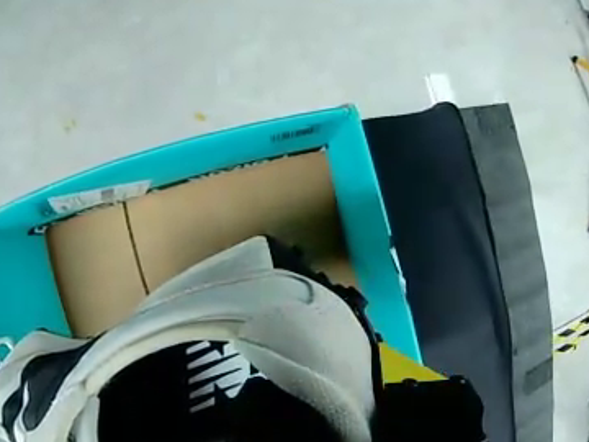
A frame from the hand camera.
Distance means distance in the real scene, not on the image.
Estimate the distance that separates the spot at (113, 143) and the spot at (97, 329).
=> About 39 inches.
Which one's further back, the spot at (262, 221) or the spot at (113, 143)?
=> The spot at (113, 143).
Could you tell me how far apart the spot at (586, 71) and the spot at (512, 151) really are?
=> About 66 inches.
